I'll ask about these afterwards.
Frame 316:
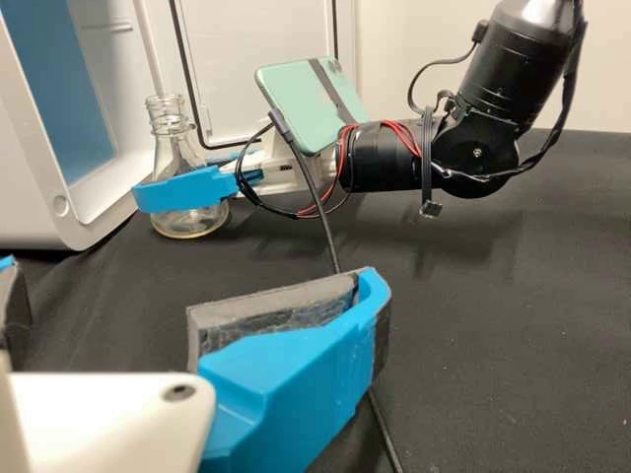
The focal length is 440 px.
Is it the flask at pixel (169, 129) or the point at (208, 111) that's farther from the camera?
The point at (208, 111).

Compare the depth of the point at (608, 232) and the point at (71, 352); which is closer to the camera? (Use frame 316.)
The point at (71, 352).

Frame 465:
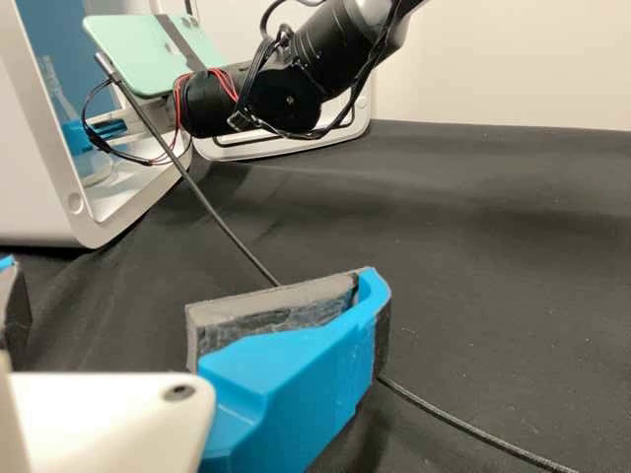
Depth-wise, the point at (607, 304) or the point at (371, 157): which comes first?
The point at (607, 304).

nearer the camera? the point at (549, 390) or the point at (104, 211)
The point at (549, 390).

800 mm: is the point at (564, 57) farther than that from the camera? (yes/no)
No.

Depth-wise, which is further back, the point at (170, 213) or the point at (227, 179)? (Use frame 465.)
The point at (227, 179).

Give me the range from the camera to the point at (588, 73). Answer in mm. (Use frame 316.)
608 mm.

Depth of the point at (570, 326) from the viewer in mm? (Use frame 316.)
292 mm.

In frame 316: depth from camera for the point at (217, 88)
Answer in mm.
597 mm.

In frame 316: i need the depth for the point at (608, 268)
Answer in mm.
346 mm.

